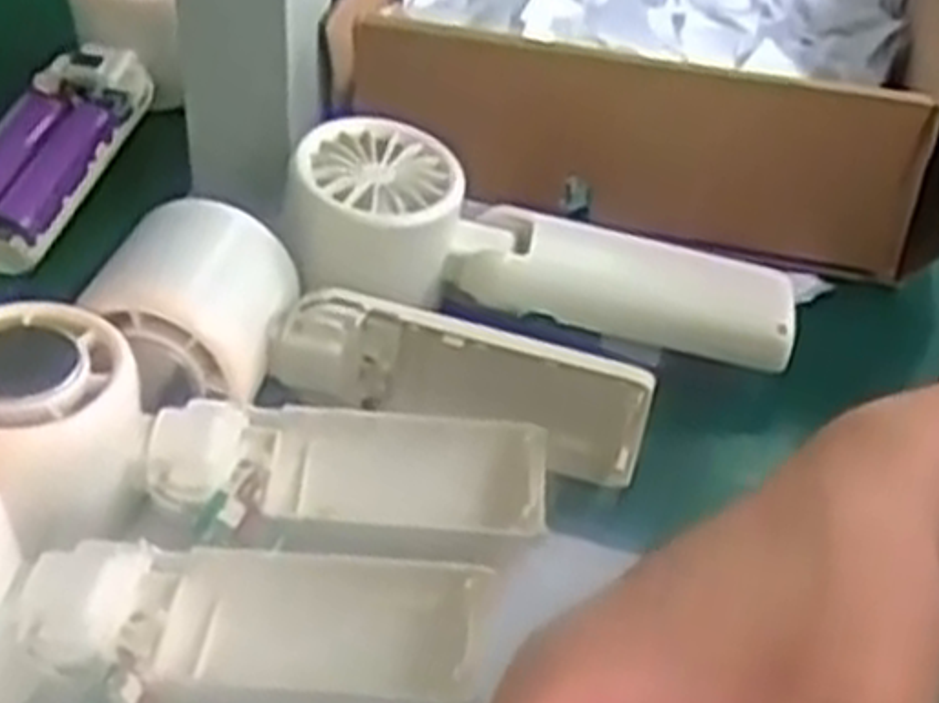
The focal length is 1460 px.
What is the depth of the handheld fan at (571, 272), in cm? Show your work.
Opposite edges: (284, 192), (790, 285)
Actual size ≈ 16.1 cm
Size in the image = √((790 − 284)² + (285 − 192)²) = 514 px
Distance = focal length × actual size ÷ size in the image = 1460 × 16.1 ÷ 514 = 45.7 cm
